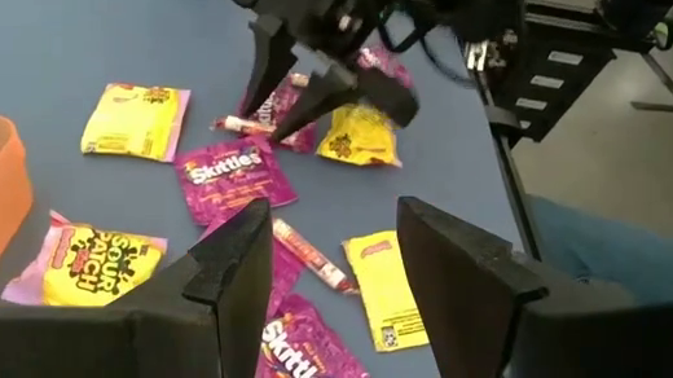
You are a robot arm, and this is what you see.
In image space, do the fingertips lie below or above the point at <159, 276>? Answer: above
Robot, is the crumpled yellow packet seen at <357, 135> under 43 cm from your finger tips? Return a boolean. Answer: true
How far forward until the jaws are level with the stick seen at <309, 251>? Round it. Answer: 6 in
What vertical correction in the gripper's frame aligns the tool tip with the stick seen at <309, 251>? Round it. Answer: 4 in down
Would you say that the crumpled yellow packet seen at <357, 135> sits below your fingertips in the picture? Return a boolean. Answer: false
